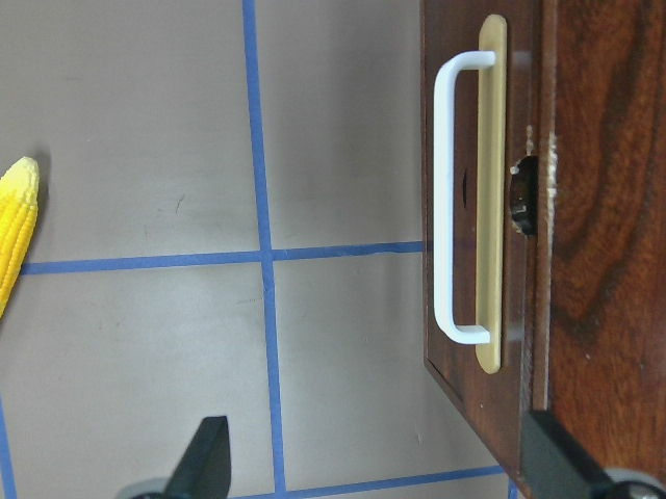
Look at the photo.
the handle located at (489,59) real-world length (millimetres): 165
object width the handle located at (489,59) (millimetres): 38
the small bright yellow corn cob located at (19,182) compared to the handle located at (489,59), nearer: handle
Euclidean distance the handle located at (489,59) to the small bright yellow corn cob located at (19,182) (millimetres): 349
